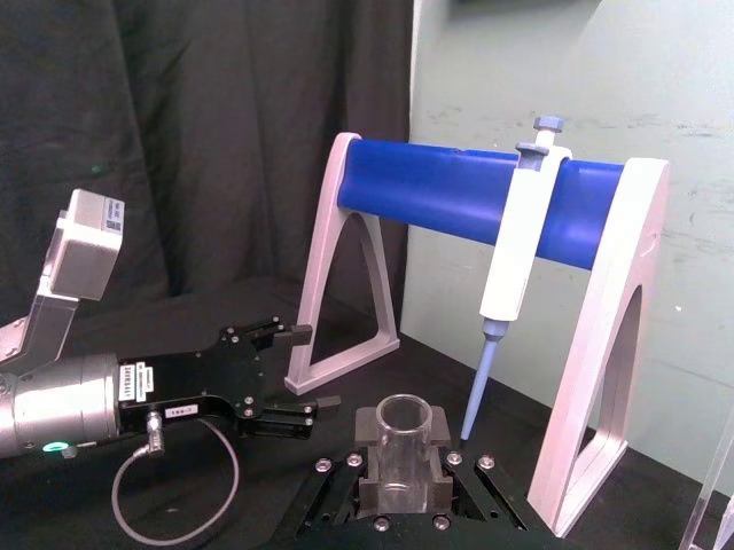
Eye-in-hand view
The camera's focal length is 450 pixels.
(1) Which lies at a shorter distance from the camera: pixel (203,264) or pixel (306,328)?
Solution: pixel (306,328)
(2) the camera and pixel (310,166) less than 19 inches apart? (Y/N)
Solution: N
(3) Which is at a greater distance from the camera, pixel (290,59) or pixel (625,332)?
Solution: pixel (290,59)
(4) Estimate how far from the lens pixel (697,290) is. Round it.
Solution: 24 inches
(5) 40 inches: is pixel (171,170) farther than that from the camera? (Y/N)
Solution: N
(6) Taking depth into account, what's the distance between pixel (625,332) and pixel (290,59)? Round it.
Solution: 25 inches
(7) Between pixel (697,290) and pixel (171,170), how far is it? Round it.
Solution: 31 inches
